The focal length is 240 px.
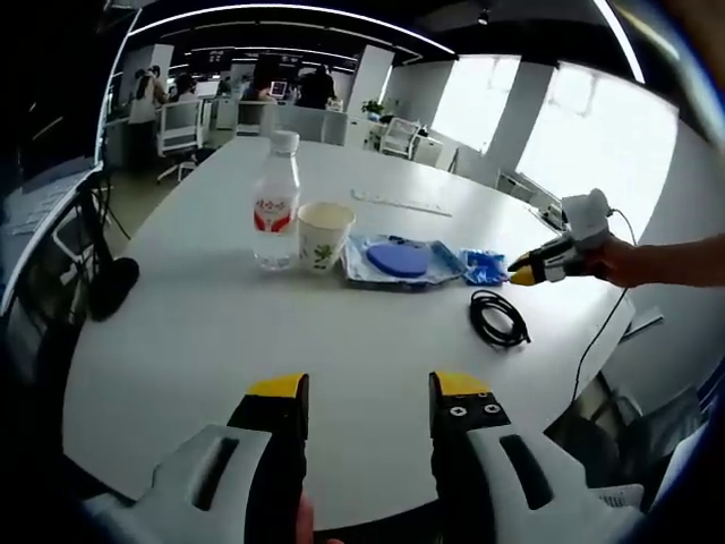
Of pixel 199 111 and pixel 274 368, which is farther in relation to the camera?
pixel 199 111

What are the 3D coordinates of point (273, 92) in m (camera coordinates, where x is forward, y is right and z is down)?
(2.360, -1.294, -2.386)

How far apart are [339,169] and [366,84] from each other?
5.477 metres

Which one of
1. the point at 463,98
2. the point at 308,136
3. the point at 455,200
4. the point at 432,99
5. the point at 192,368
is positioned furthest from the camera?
the point at 432,99

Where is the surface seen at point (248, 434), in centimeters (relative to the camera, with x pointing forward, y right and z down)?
(5.6, -3.9, 5.3)

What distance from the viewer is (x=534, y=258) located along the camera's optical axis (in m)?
0.302

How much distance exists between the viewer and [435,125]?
376.1 cm

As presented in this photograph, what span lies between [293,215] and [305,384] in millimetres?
207

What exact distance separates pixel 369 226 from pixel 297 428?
1.363ft

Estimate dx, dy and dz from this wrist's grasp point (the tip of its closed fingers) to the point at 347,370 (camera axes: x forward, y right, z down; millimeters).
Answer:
(98, -20, 48)

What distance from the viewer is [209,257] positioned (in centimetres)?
27.7

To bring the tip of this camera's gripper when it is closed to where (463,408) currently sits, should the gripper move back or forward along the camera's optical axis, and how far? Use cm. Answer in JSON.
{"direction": "back", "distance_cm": 4.9}

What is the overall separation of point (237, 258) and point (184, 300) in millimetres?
99

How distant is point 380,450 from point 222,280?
258mm

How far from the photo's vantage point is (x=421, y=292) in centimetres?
34.5

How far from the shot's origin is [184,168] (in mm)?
1932

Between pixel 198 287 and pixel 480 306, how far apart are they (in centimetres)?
39.8

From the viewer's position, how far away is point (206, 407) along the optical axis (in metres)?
0.146

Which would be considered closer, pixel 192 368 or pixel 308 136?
pixel 192 368

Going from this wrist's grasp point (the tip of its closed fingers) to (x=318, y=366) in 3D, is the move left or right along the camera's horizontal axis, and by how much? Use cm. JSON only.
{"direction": "left", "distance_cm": 4.7}

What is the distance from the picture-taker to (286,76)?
7.443 ft

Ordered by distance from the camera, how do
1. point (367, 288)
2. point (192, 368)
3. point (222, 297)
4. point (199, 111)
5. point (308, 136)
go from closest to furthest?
point (192, 368), point (222, 297), point (367, 288), point (308, 136), point (199, 111)

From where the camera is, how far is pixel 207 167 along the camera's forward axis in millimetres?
507

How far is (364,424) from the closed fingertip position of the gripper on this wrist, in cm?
10.5

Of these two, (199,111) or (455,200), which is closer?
(455,200)

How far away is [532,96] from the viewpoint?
185.5 centimetres

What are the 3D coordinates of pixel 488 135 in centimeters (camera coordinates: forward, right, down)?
(276.8, 172.8, -196.1)
